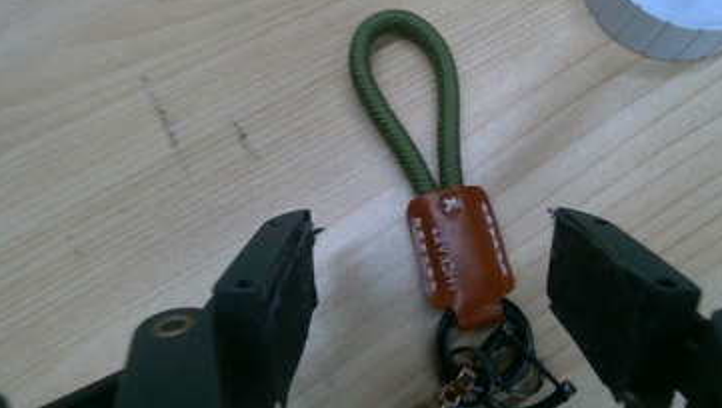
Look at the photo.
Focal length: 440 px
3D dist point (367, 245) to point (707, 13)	12.5 cm
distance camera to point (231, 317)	6.7 cm
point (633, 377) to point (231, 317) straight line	6.6 cm
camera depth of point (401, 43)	14.9 cm
